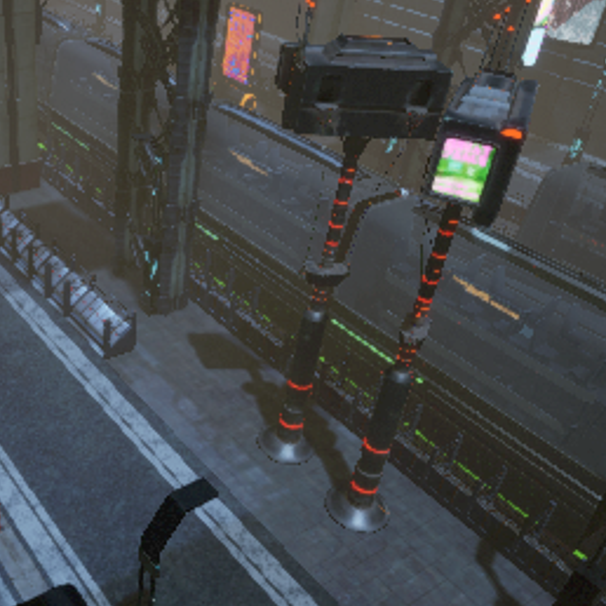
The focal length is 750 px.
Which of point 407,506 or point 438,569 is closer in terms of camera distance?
point 438,569

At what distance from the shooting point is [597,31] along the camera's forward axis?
3895 centimetres

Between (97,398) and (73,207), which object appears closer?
(97,398)

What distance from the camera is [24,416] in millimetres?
17694

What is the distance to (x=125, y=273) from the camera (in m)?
24.1

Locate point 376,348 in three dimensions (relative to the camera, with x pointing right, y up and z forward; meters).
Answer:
(1.78, -1.24, 20.38)

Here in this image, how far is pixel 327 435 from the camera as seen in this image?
1936cm

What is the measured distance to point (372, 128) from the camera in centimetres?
1421

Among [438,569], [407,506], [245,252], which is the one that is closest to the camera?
[438,569]

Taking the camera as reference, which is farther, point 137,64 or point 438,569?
point 137,64

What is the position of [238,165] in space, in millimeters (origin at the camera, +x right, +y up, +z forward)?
(-2116, 4186, 23335)

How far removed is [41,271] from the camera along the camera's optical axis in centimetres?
2281

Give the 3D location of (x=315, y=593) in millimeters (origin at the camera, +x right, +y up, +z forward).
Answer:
(182, -5865, 15217)

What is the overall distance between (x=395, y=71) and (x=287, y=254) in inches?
436

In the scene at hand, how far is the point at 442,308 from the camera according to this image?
18817mm

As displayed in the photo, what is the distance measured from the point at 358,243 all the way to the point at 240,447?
6.19m

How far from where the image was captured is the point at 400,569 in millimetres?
16210

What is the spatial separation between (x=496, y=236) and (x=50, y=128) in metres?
20.5

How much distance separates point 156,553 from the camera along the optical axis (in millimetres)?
9112

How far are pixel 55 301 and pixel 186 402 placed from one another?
233 inches

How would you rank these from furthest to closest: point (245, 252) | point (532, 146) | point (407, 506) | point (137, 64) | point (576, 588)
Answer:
point (532, 146), point (245, 252), point (137, 64), point (407, 506), point (576, 588)

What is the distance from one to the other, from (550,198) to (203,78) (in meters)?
11.5

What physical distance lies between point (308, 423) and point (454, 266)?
5.26 m
